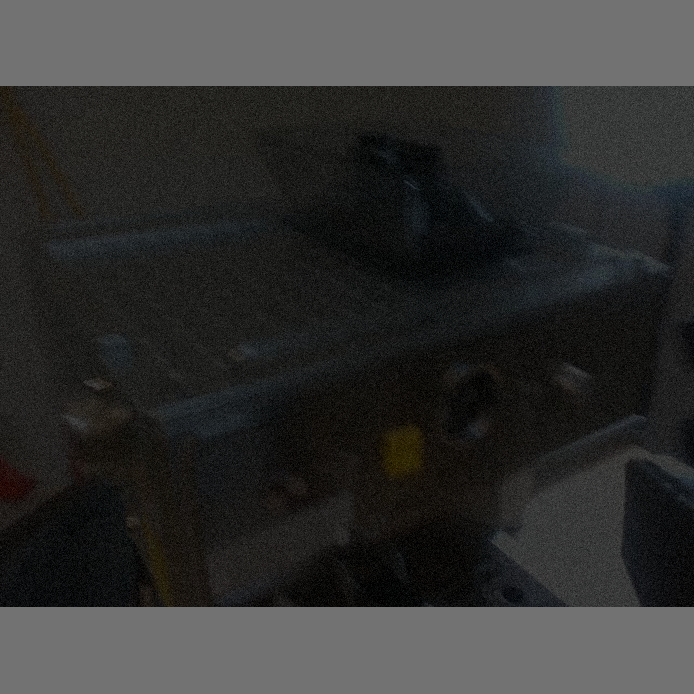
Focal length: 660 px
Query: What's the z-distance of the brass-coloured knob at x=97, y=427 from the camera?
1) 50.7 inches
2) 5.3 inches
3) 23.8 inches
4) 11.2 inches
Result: 4
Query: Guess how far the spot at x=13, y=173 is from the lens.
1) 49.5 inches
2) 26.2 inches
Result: 2
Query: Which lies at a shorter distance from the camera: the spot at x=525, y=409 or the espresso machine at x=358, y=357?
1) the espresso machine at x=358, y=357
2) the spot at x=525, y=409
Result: 1
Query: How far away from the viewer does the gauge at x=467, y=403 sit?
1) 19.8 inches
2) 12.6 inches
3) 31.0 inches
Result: 2
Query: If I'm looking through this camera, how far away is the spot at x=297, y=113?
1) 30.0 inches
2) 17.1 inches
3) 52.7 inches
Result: 1
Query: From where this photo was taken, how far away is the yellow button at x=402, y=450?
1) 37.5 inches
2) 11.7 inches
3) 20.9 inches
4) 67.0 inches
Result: 2
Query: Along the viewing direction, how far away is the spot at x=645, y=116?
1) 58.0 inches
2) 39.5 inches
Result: 2
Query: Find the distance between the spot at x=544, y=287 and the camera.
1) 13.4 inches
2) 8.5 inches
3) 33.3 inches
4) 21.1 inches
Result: 1
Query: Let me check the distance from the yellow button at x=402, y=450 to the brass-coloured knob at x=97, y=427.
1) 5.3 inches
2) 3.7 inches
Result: 1
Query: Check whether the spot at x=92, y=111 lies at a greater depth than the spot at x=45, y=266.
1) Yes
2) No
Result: 1
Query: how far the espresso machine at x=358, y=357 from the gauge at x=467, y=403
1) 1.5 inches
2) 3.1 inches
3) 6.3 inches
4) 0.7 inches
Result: 2
